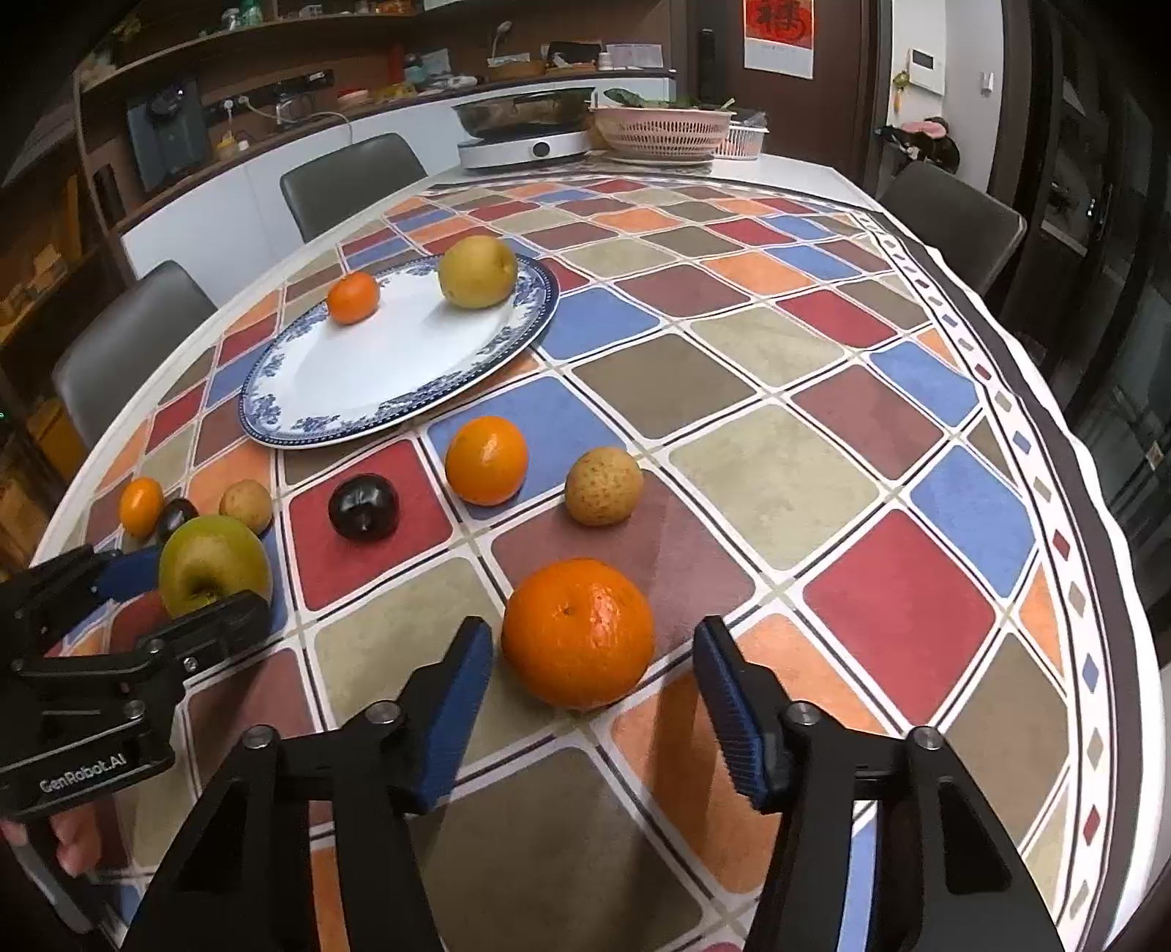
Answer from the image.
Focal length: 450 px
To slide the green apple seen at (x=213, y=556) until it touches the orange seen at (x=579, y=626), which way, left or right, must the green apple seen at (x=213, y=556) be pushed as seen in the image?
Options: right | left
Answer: right
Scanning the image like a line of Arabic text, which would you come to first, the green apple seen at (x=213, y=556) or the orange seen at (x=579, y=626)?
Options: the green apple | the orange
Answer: the orange
